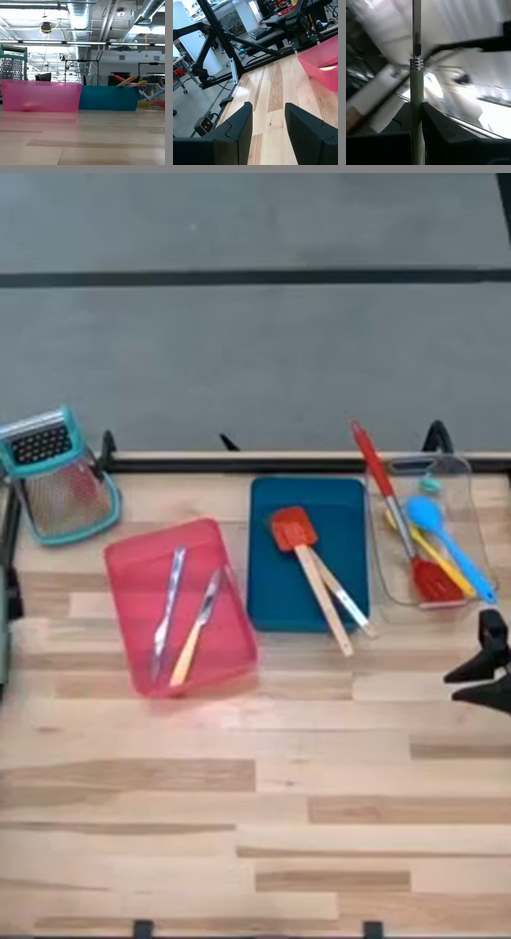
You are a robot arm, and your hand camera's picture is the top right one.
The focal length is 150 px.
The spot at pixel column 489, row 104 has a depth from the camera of 257.2 cm.
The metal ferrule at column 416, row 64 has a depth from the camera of 10.0 cm.
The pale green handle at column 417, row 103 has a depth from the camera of 10.1 cm.
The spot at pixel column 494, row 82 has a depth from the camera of 226.8 cm.
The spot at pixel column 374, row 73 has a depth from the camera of 390.0 cm.
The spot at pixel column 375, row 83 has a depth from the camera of 388.8 cm.
